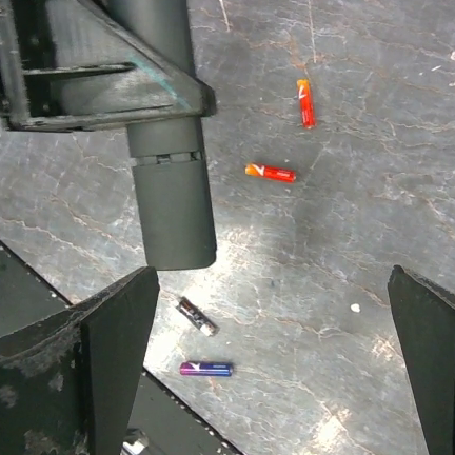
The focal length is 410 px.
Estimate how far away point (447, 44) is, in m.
0.345
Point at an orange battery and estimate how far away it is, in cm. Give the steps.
Location: (303, 84)
Edge pixels: (302, 79), (310, 128)
Span in pixels = √((310 − 302)² + (128 − 79)²) = 50 px
Physical span ≈ 4.4 cm
Distance = focal length × physical span ÷ span in pixels = 410 × 4.4 ÷ 50 = 36.1 cm
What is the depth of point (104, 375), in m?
0.104
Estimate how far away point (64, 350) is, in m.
0.085
